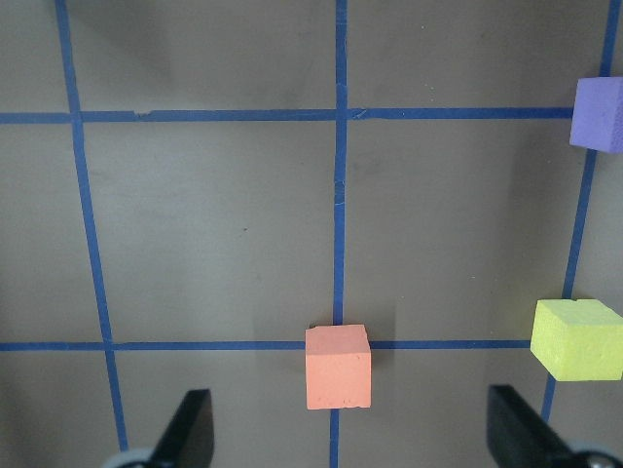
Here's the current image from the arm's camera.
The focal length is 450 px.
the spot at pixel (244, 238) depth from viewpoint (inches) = 18
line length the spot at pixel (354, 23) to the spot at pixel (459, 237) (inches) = 9
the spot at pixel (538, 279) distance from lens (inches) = 18
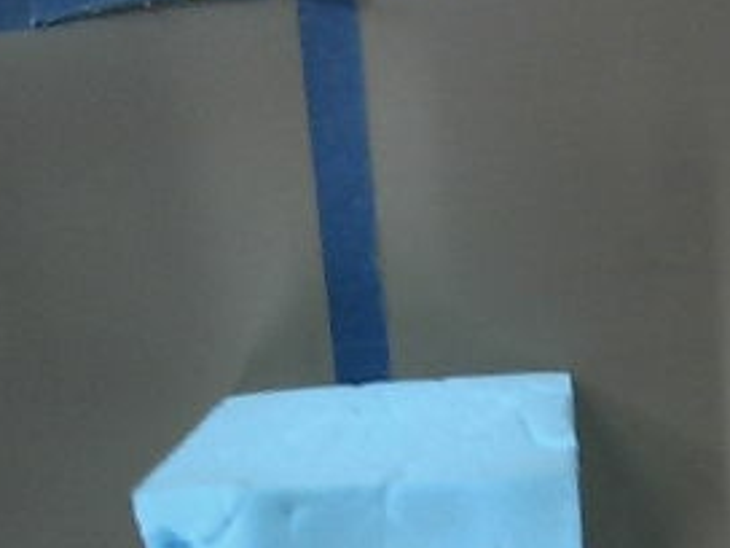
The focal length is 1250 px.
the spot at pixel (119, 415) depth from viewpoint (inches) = 9
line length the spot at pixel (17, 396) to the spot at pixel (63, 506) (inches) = 1
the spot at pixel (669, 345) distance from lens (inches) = 8
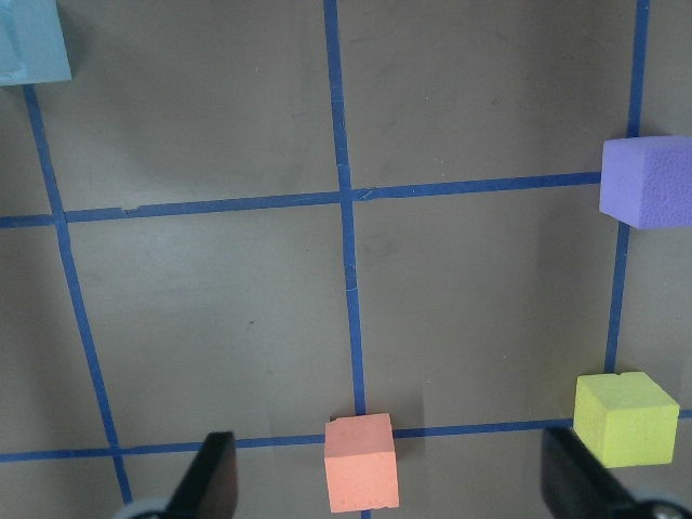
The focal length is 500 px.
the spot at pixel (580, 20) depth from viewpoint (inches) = 15
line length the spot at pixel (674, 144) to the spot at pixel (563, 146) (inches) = 3
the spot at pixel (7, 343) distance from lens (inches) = 18
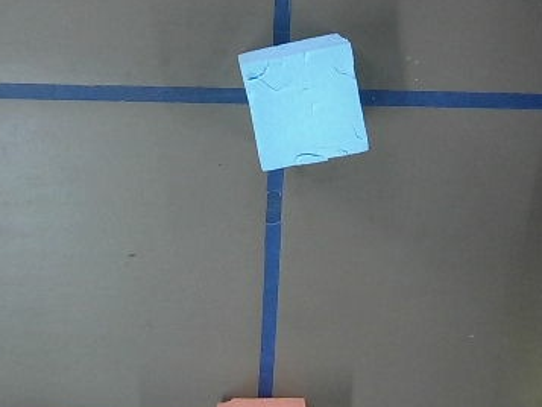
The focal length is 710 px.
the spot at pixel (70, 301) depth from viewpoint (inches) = 19
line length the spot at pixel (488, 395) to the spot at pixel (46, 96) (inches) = 14
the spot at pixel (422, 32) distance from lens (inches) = 17
